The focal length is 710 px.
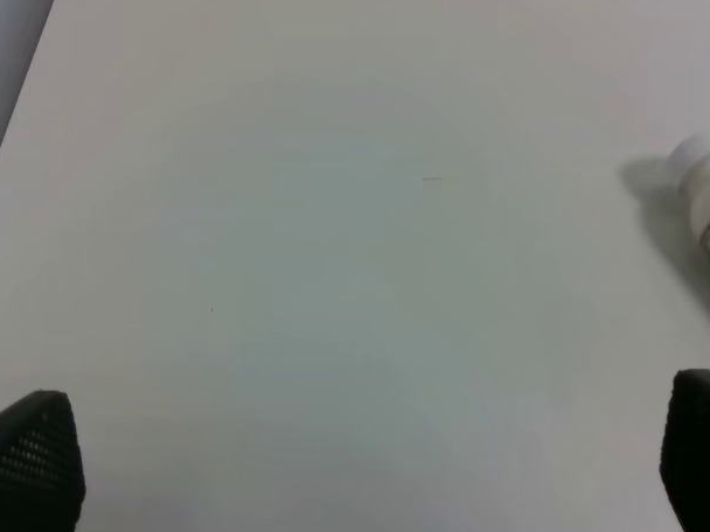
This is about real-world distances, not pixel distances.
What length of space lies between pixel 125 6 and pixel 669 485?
559 millimetres

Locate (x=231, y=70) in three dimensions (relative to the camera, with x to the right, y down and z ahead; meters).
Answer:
(-0.090, -0.143, 0.521)

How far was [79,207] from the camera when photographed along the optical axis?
0.459 m

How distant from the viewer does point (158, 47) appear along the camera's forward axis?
538 millimetres

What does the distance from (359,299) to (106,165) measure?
200 mm

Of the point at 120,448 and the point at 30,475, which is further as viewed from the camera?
the point at 120,448

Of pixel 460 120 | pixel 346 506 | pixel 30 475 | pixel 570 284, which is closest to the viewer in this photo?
pixel 30 475

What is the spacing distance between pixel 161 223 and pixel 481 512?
0.838 feet

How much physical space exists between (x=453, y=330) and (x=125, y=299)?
0.192 meters

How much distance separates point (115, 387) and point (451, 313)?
19.0 cm

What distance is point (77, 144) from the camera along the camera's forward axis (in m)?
0.489

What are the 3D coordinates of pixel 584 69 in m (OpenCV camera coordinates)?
(0.160, -0.138, 0.503)

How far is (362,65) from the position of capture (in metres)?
0.517

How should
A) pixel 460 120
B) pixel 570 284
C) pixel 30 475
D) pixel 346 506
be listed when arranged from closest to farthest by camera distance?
pixel 30 475
pixel 346 506
pixel 570 284
pixel 460 120

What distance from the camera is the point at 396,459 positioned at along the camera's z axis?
361mm

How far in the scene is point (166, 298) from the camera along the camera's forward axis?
41.9 cm

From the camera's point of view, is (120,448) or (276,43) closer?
(120,448)

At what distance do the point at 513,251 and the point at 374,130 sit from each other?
5.12 inches

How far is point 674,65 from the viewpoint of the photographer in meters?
0.501

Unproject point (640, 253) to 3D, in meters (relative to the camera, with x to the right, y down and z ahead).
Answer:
(0.167, -0.007, 0.420)

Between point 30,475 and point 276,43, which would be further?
point 276,43

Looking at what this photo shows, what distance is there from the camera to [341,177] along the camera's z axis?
462mm

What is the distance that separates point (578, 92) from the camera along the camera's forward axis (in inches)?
19.35
